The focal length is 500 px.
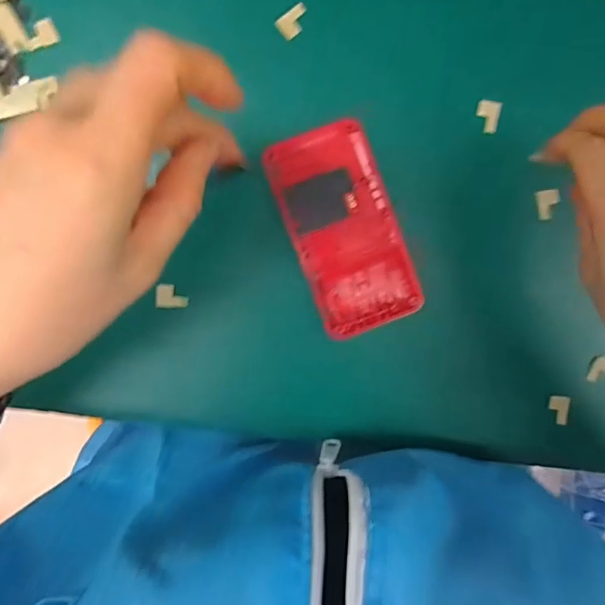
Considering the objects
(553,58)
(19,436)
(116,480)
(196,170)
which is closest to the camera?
(196,170)

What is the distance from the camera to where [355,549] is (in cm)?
19.4

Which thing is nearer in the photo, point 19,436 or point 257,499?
point 257,499

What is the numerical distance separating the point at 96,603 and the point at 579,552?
0.676 feet

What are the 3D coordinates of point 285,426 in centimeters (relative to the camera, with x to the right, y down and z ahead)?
(-1.1, 8.6, 35.3)

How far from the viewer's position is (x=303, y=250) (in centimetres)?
29.7

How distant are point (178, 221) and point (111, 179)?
3.5 centimetres

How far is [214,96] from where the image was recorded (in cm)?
16.2

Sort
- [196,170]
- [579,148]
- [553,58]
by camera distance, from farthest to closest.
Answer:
[553,58] → [579,148] → [196,170]

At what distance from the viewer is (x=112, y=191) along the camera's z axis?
0.465 feet

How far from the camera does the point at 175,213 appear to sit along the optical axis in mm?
172

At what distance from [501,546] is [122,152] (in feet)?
0.731

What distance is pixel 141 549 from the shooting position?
0.216 meters

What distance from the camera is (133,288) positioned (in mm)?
167

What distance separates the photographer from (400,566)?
19.9 centimetres

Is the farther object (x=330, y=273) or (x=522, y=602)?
(x=330, y=273)

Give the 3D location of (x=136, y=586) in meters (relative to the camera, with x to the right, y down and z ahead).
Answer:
(-0.064, 0.109, 0.200)

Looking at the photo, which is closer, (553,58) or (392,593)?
(392,593)

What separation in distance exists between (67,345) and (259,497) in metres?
0.126

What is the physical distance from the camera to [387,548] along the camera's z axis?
201mm

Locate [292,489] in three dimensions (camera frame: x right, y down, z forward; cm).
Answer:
(-0.5, 9.1, 25.1)

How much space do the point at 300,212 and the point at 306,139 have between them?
1.68 inches

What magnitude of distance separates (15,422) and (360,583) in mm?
1034
